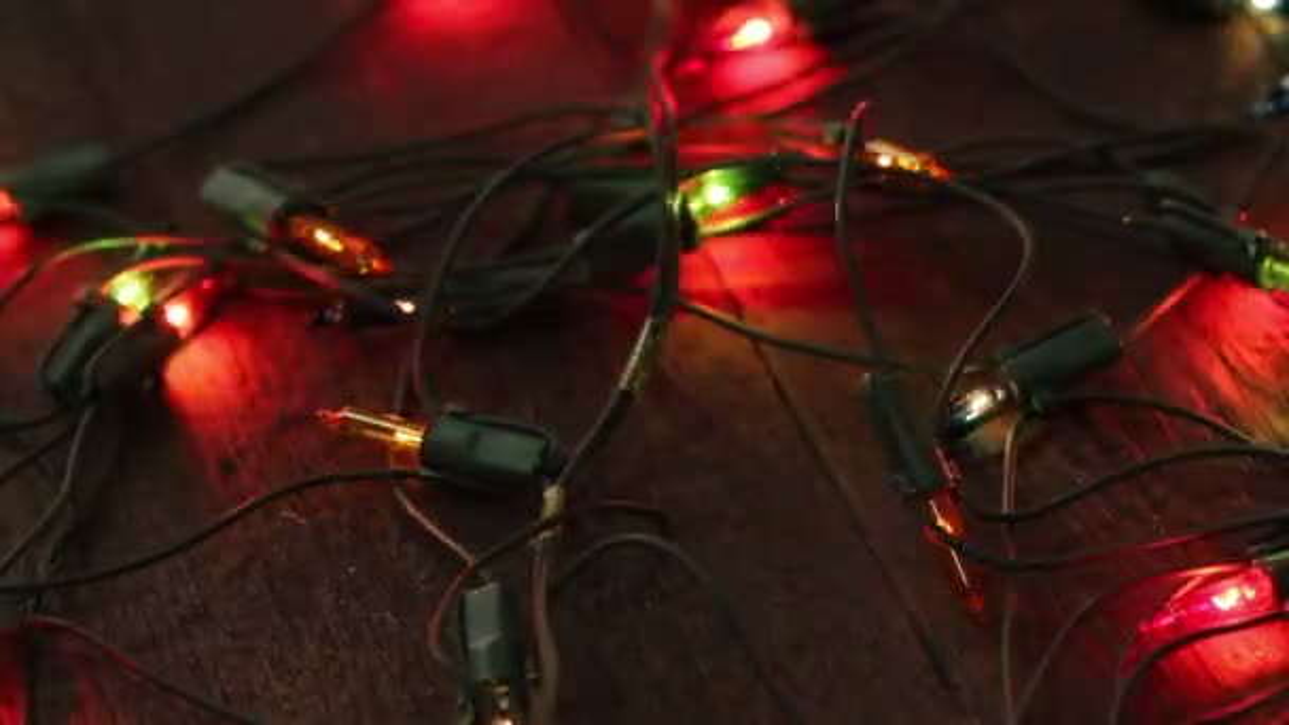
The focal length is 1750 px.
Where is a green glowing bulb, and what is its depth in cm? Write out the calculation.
Location: (721, 189)
Opposite edges: (685, 200), (772, 174)
Size in pixels = sqrt((772 - 685)^2 + (200 - 174)^2) = 91 px
Actual size ≈ 1.2 cm
Distance from the camera = focal length * actual size / size in pixels = 1750 * 1.2 / 91 = 23.1 cm
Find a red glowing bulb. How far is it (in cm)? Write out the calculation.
Location: (1211, 605)
Opposite edges: (1139, 634), (1275, 581)
Size in pixels = sqrt((1275 - 1139)^2 + (634 - 581)^2) = 146 px
Actual size ≈ 1.7 cm
Distance from the camera = focal length * actual size / size in pixels = 1750 * 1.7 / 146 = 20.4 cm
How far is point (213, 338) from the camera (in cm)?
23.7
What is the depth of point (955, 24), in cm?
26.9
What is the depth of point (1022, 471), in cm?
21.9
